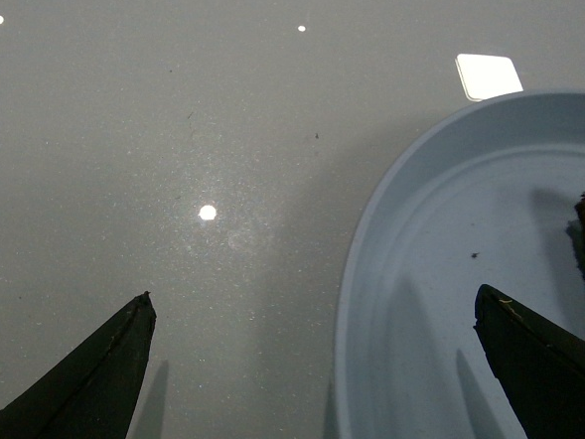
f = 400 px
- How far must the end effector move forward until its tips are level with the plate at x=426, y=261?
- 0.030 meters.
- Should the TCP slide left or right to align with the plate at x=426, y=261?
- Right.
